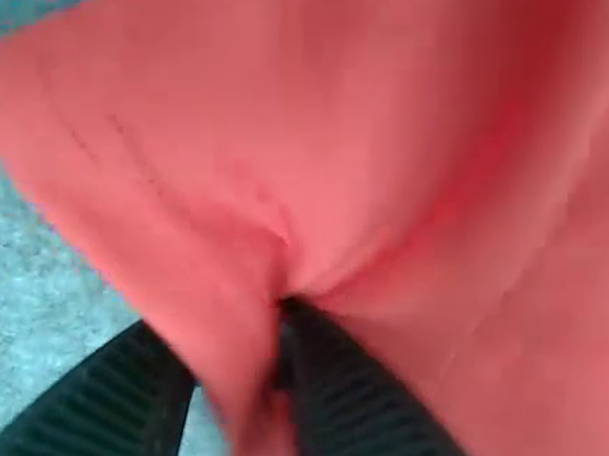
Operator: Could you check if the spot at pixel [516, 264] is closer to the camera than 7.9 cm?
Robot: no
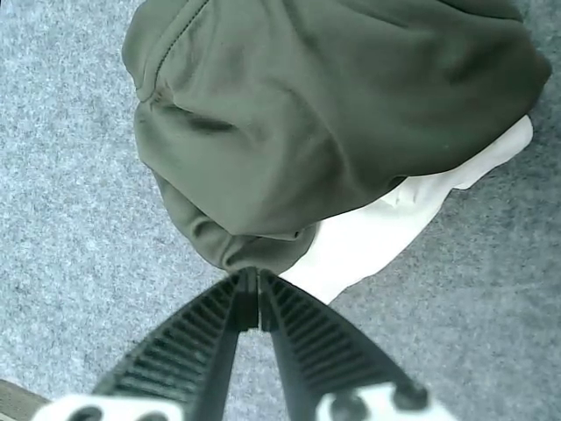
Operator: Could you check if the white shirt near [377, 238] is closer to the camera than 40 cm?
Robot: yes
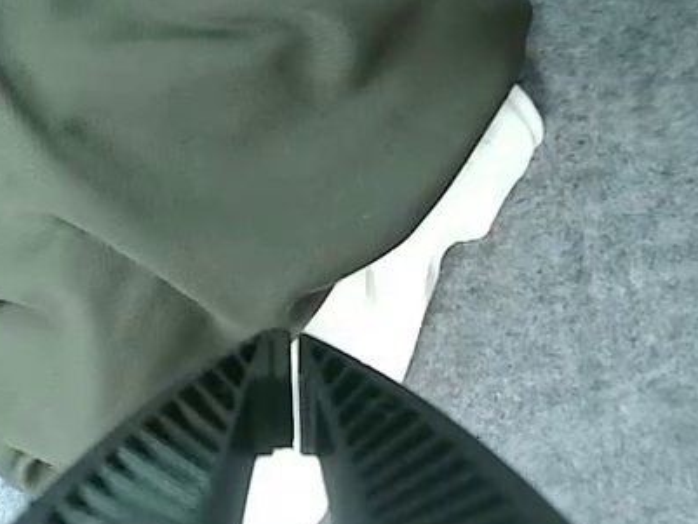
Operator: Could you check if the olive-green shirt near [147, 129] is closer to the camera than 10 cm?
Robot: no
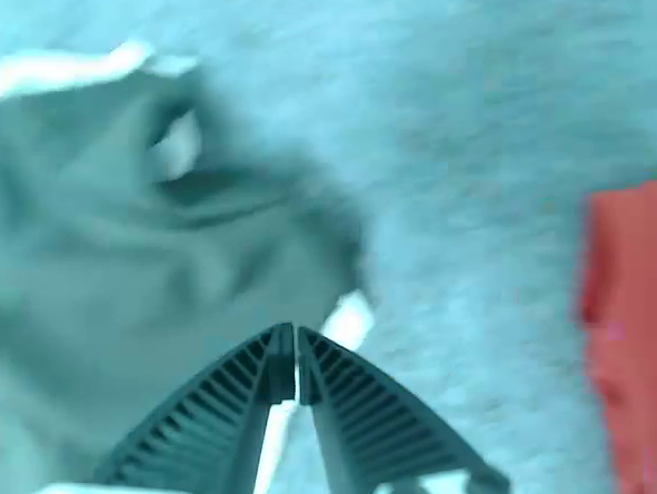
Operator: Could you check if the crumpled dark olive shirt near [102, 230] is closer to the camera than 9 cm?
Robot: no
